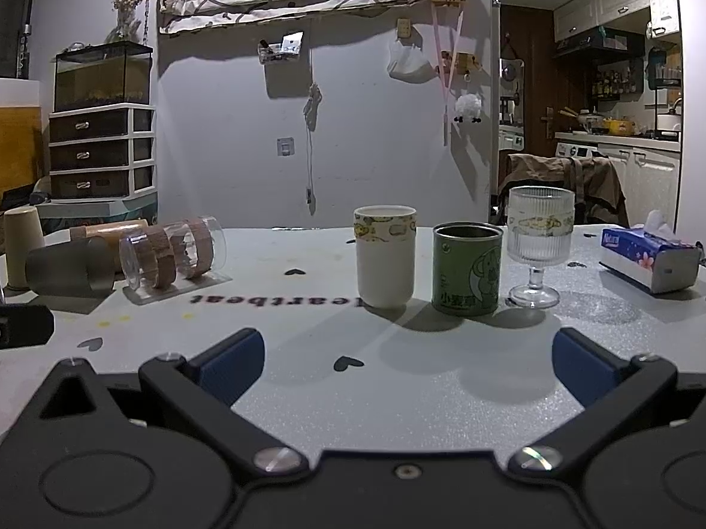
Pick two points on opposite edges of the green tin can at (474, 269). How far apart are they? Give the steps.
Real size ≈ 6.8 cm
Opposite edges: (433, 268), (499, 271)
Size in the image = √((499 − 433)² + (271 − 268)²) = 66 px
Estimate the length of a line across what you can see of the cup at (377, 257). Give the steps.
Real size ≈ 5.9 cm
Opposite edges: (356, 257), (414, 257)
Size in the image = 414 − 356 = 58 px
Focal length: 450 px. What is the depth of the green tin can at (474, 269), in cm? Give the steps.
Depth = focal length × real size / size in the image = 450 × 6.8 / 66 = 46.4 cm
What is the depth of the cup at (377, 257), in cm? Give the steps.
Depth = focal length × real size / size in the image = 450 × 5.9 / 58 = 45.8 cm
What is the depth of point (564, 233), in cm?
44.7
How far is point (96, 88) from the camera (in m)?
1.094
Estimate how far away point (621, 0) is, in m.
2.305
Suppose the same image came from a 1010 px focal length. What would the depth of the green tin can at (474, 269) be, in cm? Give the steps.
Depth = focal length × real size / size in the image = 1010 × 6.8 / 66 = 104.1 cm
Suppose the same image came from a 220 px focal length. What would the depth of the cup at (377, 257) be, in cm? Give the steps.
Depth = focal length × real size / size in the image = 220 × 5.9 / 58 = 22.4 cm
